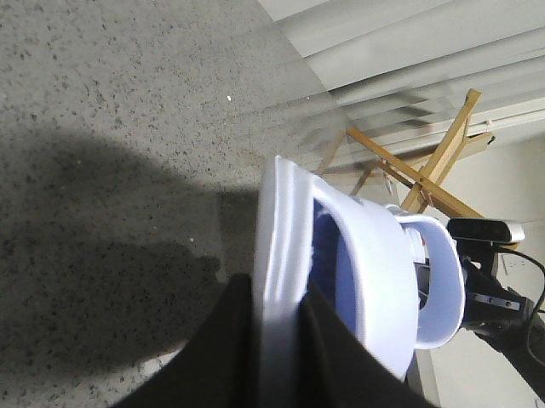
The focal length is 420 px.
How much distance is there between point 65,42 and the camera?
0.202m

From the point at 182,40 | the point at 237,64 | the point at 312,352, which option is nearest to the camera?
the point at 312,352

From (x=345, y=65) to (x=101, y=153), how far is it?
601 millimetres

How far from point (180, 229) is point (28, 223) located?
10.4cm

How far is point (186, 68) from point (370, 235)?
8.43 inches

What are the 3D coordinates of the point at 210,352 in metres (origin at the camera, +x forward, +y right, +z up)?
(0.076, -0.011, -0.030)

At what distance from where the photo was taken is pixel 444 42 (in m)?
0.717

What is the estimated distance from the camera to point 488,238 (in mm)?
449

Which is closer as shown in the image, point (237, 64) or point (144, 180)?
point (144, 180)

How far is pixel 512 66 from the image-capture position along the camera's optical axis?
86.8 cm

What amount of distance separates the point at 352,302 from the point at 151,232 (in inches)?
4.92

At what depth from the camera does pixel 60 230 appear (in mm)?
179

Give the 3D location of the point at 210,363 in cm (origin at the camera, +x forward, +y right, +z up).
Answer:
(7.2, -1.1, -3.0)

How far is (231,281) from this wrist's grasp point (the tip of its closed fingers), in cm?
1.7

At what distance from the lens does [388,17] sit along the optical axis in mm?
605

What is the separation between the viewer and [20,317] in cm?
15.5

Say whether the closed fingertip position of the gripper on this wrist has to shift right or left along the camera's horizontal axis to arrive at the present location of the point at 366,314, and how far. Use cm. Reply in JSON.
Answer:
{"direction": "right", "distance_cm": 3.1}

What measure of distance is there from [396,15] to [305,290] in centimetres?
59.7

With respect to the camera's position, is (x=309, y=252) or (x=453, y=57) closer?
(x=309, y=252)

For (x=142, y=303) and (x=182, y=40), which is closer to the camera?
(x=142, y=303)

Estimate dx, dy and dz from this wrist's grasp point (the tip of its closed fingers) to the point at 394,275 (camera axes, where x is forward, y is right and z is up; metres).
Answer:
(0.037, 0.045, 0.001)

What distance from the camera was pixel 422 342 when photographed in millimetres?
237

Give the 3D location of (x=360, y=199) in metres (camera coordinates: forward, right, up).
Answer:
(0.159, 0.033, -0.005)

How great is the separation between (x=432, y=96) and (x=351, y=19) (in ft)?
1.434

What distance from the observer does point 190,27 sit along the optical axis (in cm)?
32.6

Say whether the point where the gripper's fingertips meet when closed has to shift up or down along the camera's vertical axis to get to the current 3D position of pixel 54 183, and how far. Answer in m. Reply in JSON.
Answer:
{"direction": "up", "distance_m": 0.035}

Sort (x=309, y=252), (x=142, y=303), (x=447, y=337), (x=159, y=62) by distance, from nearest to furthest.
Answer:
(x=309, y=252), (x=142, y=303), (x=447, y=337), (x=159, y=62)
